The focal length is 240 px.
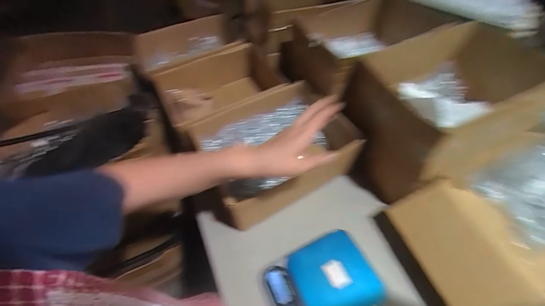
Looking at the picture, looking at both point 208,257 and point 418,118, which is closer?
point 418,118

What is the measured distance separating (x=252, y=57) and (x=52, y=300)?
2.548 ft

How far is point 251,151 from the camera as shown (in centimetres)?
35.1

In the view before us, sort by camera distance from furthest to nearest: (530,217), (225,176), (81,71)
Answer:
(81,71), (530,217), (225,176)

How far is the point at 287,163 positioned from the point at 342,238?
0.236m

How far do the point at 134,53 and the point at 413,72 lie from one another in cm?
98.8

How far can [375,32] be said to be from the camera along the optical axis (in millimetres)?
729

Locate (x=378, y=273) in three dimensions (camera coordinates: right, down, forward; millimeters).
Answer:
(206, 234, 472)

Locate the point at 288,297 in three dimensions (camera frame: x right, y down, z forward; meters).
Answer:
(0.029, 0.263, 0.443)

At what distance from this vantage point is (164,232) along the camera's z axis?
809 millimetres

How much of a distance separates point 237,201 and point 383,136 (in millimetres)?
334

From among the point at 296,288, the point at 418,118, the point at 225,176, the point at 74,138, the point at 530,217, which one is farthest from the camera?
the point at 74,138

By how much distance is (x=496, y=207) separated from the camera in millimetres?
522

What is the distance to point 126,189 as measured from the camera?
33.0 cm

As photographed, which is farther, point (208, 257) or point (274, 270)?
point (208, 257)

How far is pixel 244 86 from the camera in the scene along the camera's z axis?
33.15 inches

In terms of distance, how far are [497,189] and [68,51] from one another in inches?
57.90

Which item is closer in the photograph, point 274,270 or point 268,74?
point 274,270

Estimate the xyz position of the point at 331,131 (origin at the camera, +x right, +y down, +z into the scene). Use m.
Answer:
(0.141, -0.052, 0.579)

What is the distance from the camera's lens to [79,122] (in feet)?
2.440

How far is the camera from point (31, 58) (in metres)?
0.914

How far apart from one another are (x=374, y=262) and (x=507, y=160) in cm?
36.0

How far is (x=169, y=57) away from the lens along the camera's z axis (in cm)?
91.5
